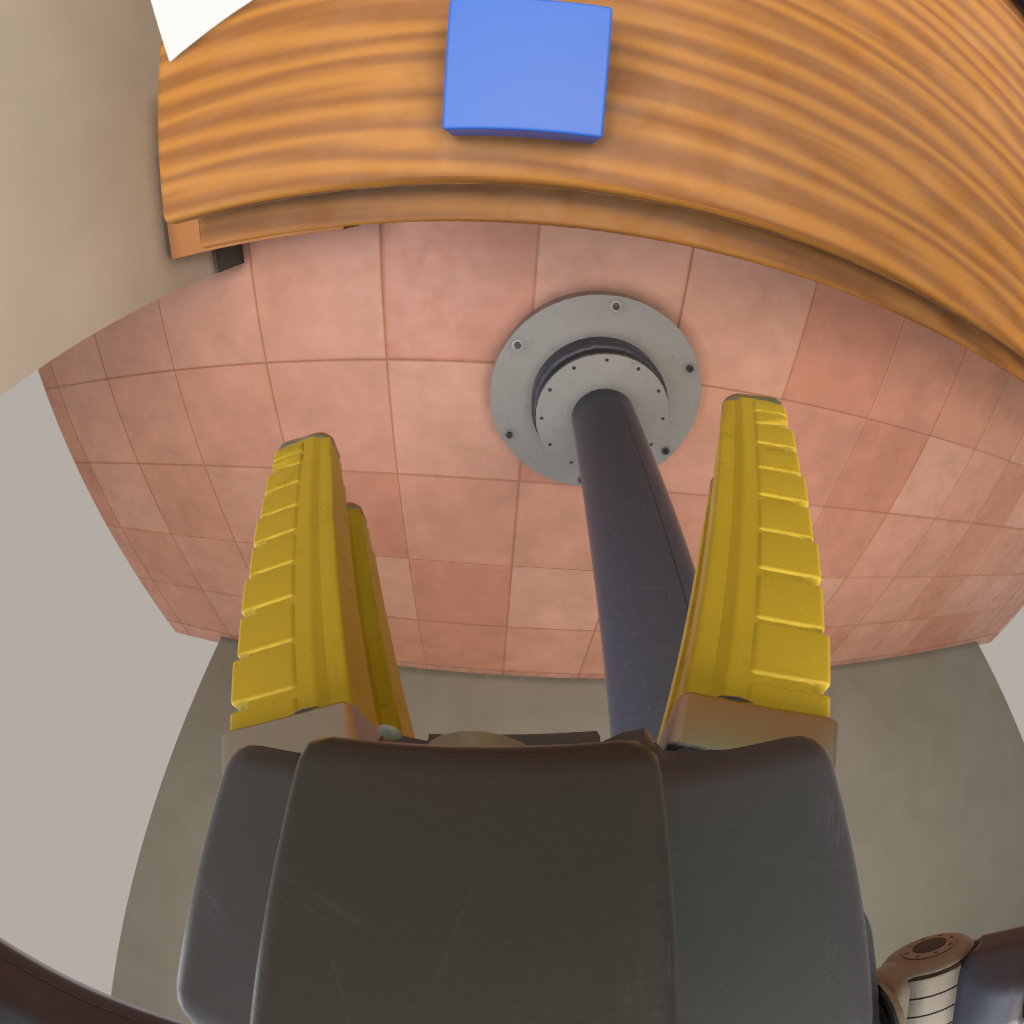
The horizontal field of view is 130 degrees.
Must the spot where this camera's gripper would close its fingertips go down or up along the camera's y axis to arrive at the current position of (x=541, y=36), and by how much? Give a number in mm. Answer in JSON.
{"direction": "up", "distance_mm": 242}

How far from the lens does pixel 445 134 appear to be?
0.694ft

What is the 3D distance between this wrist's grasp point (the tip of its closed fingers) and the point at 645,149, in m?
0.238

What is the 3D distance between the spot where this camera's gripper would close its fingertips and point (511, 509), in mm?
1233

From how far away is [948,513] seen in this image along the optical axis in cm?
130.6

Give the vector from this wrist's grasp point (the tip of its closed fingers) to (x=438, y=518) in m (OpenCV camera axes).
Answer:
(-0.238, 0.036, 1.267)

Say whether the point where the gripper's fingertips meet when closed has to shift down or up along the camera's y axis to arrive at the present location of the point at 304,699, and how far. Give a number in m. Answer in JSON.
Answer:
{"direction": "down", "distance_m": 0.046}

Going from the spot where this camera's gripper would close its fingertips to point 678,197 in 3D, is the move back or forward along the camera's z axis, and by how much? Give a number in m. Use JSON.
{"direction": "forward", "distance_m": 0.086}

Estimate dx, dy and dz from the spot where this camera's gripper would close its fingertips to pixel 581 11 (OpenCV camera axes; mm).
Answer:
(32, -257, -13)

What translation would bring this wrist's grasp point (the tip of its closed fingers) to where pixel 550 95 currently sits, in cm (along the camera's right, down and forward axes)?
(1.6, -21.2, 2.5)

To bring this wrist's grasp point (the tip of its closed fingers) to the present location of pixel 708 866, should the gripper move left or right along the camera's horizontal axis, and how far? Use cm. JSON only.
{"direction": "right", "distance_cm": 1.6}

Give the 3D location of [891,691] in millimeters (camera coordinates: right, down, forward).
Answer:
(2269, 1073, 1868)

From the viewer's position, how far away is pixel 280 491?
0.365 feet

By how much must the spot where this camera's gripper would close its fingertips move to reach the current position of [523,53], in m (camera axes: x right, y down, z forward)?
(0.001, -0.233, 0.008)

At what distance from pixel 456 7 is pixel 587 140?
0.116 meters

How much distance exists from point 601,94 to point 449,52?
88 mm

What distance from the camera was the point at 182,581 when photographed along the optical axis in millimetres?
1732

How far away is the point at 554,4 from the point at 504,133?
0.300ft

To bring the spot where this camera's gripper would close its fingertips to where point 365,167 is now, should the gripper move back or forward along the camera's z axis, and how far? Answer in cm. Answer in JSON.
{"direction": "forward", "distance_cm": 7.8}

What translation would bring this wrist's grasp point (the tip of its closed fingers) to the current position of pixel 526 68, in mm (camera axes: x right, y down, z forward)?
(2, -225, 15)
